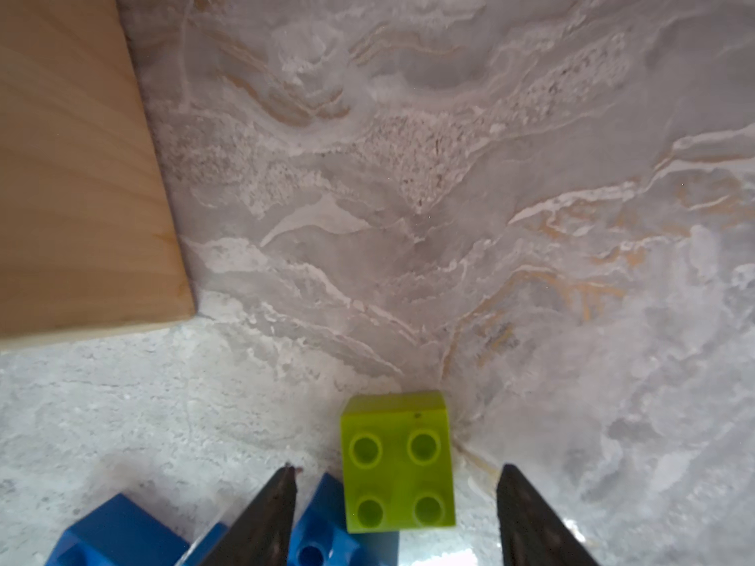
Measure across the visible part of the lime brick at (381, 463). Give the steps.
Actual span ≈ 3.2 cm
Opposite edges: (342, 466), (452, 459)
Apparent span = √((452 − 342)² + (466 − 459)²) = 110 px
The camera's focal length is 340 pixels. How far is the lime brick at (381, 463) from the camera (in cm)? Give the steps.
Distance from the camera = focal length × actual span / apparent span = 340 × 3.2 / 110 = 9.9 cm
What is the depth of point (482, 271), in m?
0.115
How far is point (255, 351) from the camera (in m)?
0.118
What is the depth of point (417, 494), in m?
0.096
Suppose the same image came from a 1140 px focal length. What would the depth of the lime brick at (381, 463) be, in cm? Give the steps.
Distance from the camera = focal length × actual span / apparent span = 1140 × 3.2 / 110 = 33.2 cm
